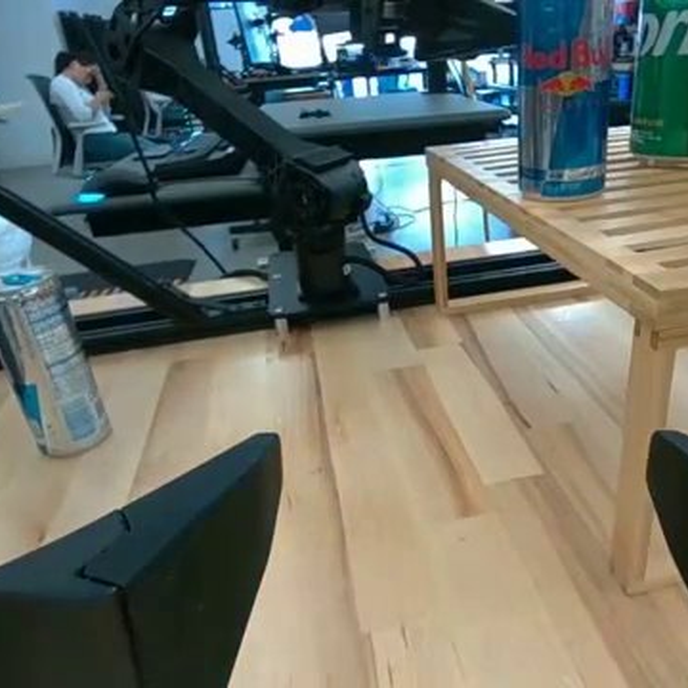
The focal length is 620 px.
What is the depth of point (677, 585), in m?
0.316
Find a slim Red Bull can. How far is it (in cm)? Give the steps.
Position in the image: (560, 155)
Endpoints: (520, 100), (608, 100)
Size in the image = 608 - 520 = 88 px
Actual size ≈ 4.9 cm
Distance = focal length · actual size / size in the image = 620 · 4.9 / 88 = 34.5 cm
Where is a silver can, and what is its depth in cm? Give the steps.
Position in the image: (25, 308)
Endpoints: (12, 273), (75, 451)
Size in the image = √((75 - 12)² + (451 - 273)²) = 189 px
Actual size ≈ 13.6 cm
Distance = focal length · actual size / size in the image = 620 · 13.6 / 189 = 44.6 cm
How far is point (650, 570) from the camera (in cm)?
32.0
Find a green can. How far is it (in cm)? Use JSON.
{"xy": [662, 142], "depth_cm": 42.0}
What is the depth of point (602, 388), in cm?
49.4
